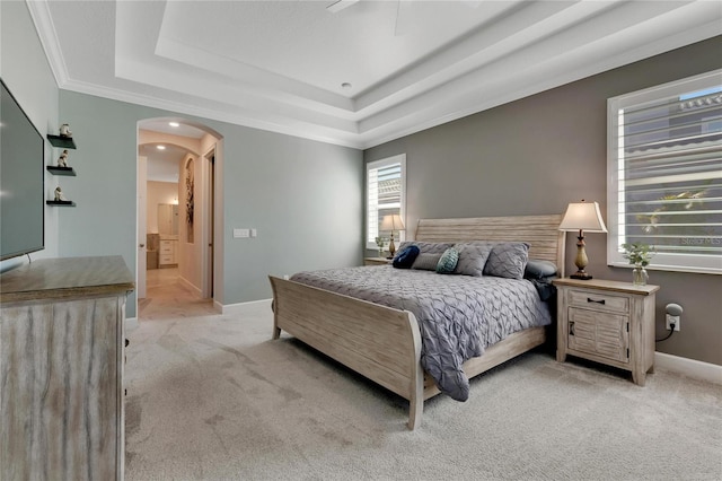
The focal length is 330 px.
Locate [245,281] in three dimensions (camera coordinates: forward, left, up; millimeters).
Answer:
(4684, 1622, -577)

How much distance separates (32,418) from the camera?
108cm

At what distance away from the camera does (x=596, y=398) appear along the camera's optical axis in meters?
2.24

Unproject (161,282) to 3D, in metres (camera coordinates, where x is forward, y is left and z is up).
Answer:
(7.27, 4.34, -0.92)

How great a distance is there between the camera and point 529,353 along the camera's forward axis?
10.1 feet

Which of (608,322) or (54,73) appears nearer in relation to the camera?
(608,322)

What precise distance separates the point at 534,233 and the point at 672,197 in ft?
3.64

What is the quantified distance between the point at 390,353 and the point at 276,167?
3.66 metres

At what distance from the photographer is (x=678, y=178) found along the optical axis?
2646 mm

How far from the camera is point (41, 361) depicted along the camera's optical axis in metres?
1.09

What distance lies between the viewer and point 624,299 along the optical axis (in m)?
2.52

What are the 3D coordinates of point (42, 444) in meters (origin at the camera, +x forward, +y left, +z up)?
(1.10, 1.05, -0.67)

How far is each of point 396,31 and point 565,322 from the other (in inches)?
109

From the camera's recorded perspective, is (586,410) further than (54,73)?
No

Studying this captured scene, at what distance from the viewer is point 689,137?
261 cm

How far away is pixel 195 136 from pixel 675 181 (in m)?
6.00

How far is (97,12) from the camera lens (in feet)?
7.85

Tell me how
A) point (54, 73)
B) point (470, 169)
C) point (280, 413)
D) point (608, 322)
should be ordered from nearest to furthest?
1. point (280, 413)
2. point (608, 322)
3. point (54, 73)
4. point (470, 169)

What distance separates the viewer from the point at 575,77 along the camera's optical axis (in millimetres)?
3229

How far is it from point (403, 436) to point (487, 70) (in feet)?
11.2

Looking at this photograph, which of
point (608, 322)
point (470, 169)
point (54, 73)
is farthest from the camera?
point (470, 169)

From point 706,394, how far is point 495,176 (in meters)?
2.58
